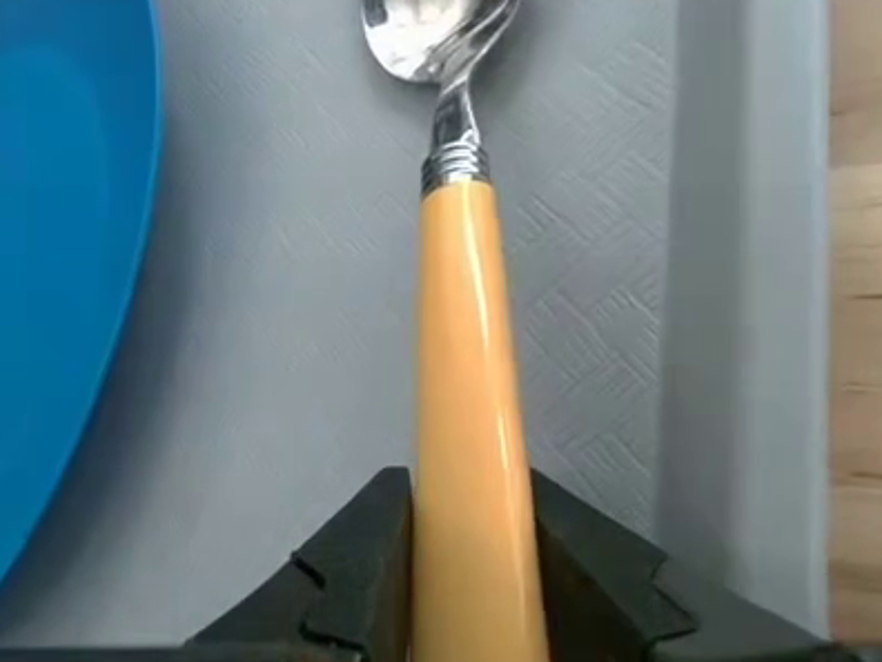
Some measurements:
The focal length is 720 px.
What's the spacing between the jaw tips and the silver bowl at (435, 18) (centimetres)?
Looks like 9.4 centimetres.
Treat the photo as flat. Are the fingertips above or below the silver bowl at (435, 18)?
The fingertips appear below the silver bowl at (435, 18) in the photo.
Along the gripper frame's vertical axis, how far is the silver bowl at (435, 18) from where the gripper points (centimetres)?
You'd move 7.1 centimetres up.
